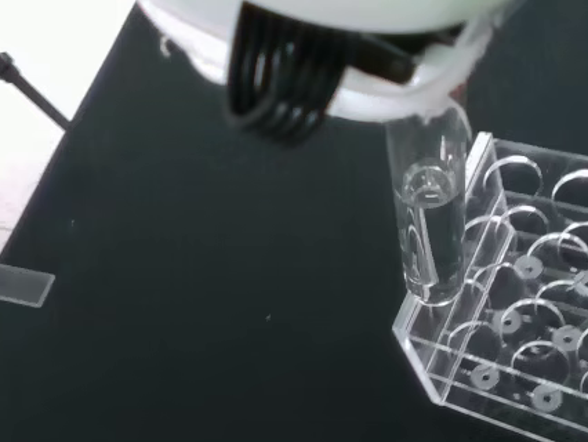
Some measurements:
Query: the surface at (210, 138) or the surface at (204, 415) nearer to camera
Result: The surface at (204, 415).
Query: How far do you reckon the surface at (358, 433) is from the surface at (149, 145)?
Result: 197 millimeters.
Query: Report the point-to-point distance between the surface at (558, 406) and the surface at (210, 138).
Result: 218 millimeters.
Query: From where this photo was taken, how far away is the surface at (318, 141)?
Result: 414 millimeters.
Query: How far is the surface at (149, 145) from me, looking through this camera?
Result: 449 millimeters.
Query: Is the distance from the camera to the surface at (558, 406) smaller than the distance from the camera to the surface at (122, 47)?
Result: Yes.
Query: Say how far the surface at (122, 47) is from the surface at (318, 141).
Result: 151 millimeters.
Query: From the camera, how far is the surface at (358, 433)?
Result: 335 millimeters.
